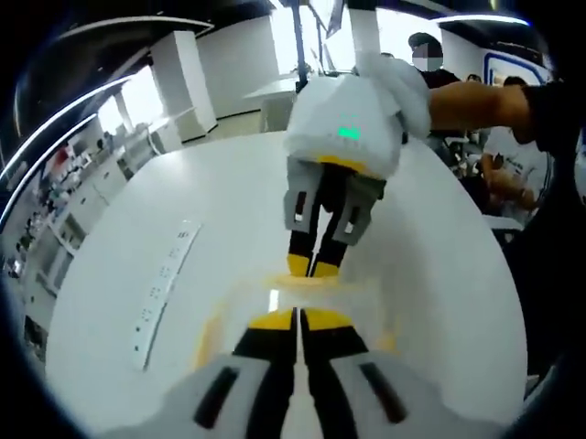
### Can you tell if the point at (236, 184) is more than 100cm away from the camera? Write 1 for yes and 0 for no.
0

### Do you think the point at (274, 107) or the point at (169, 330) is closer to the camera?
The point at (169, 330).

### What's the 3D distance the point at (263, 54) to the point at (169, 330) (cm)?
Approximately 499.1cm.

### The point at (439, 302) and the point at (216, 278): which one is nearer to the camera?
The point at (439, 302).

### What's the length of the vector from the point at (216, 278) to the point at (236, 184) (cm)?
Approximately 23.7cm.

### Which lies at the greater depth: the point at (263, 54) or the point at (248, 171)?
The point at (263, 54).

